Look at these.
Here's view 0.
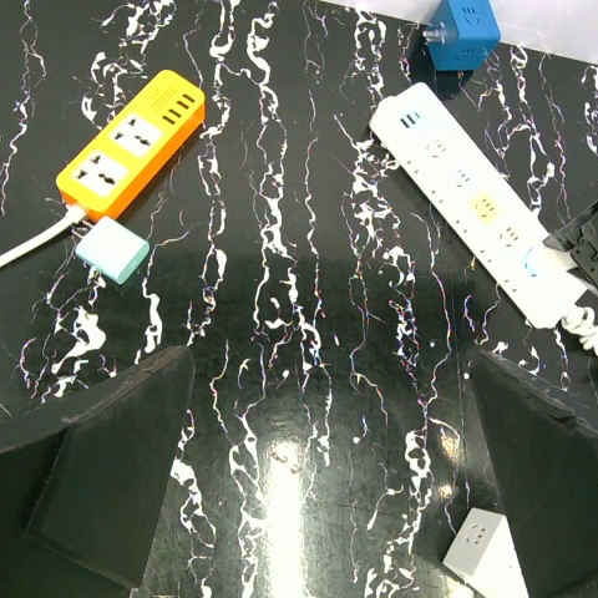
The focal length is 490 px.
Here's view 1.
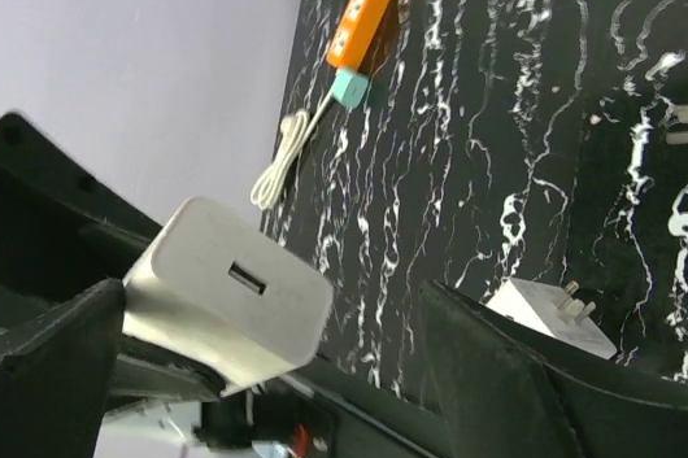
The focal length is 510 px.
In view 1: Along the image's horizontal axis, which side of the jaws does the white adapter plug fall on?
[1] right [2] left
[2]
